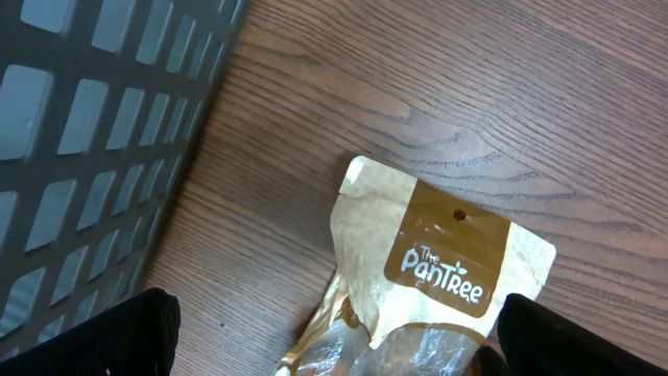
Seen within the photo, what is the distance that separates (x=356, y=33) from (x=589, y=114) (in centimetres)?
17.2

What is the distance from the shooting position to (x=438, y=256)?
0.210 meters

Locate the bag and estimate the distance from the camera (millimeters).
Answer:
(444,277), 208 millimeters

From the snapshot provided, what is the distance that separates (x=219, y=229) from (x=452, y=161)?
18.3cm

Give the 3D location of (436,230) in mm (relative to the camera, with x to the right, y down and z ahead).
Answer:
(64, 26, 214)

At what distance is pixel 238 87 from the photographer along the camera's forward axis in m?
0.248

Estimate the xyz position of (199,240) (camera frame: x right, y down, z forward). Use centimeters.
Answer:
(-10.7, 4.1, 26.7)

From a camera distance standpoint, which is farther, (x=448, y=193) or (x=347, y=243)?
(x=448, y=193)

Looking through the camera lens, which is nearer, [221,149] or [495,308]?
[495,308]

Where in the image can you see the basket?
(94,136)

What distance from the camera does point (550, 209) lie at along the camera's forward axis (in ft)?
0.802

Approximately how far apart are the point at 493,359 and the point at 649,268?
0.132m

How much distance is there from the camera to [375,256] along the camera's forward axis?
0.211m

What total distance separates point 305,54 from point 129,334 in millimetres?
211

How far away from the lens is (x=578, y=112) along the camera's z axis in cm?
23.4

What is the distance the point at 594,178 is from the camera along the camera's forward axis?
0.240m

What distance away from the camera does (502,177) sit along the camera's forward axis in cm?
24.4

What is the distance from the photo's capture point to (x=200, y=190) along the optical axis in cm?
26.1
